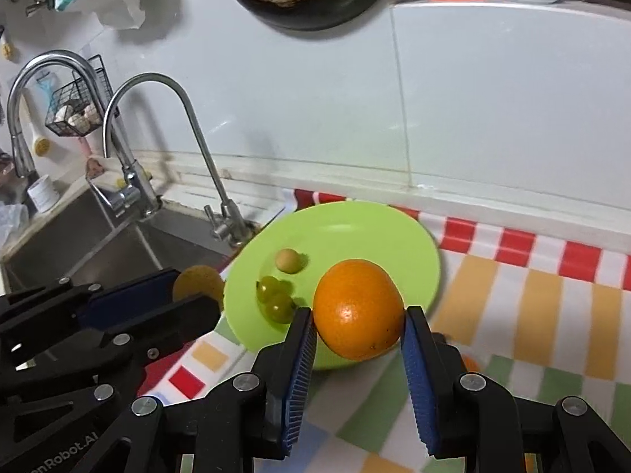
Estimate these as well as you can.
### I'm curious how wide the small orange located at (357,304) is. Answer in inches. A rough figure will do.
1 inch

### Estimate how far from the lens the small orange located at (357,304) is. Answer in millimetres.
105 millimetres

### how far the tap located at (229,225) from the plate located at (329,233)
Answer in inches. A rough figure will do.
6 inches

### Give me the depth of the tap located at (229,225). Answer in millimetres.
437 millimetres

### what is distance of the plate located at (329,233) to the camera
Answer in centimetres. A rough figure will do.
40 centimetres

